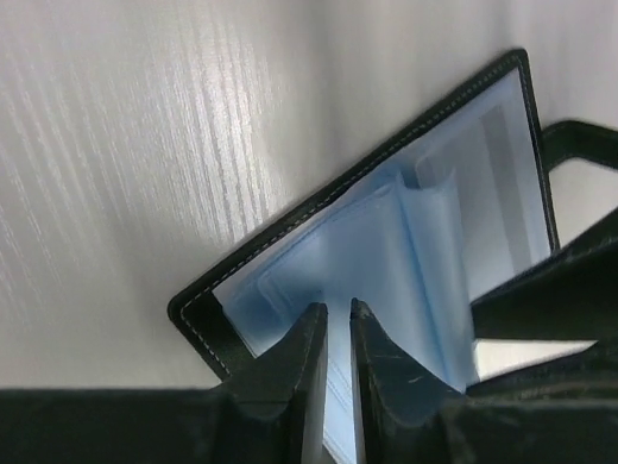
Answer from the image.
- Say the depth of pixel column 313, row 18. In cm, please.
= 13.2
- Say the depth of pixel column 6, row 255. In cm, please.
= 10.7
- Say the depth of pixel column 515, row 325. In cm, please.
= 15.2
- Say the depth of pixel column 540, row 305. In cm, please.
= 14.4
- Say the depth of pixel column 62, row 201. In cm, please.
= 11.0
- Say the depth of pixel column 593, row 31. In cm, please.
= 20.1
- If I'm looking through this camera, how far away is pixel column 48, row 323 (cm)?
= 11.4
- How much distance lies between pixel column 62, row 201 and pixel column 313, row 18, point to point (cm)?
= 8.1
